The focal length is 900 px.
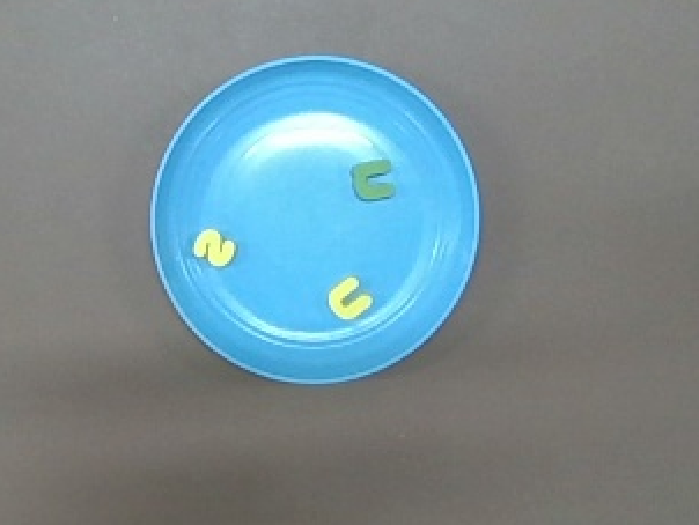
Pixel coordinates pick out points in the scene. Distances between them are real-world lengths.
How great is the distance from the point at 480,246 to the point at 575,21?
146 mm

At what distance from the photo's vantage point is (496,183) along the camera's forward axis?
575mm

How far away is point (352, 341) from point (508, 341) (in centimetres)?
10.2

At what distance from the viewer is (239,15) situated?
547 mm

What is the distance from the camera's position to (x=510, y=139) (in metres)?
0.572

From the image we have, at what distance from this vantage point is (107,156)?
55.0cm

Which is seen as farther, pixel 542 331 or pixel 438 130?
pixel 542 331

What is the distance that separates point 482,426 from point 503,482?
42mm

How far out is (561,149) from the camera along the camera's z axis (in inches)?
22.67

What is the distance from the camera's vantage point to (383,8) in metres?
0.555

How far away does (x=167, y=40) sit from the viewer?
1.786 feet

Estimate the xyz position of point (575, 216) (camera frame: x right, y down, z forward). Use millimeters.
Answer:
(140, -28, 582)

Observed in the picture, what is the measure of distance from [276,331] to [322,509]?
0.418ft

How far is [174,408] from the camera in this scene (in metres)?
0.573

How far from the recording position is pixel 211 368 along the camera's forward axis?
572 millimetres

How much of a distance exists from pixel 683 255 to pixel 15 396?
1.440 feet

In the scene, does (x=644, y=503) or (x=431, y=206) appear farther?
(x=644, y=503)

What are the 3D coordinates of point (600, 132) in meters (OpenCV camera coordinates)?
(0.154, -0.079, 0.577)

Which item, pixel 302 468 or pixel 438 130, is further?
pixel 302 468

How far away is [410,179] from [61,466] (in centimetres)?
29.3

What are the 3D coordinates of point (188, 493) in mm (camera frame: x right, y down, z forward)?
(-107, 154, 581)
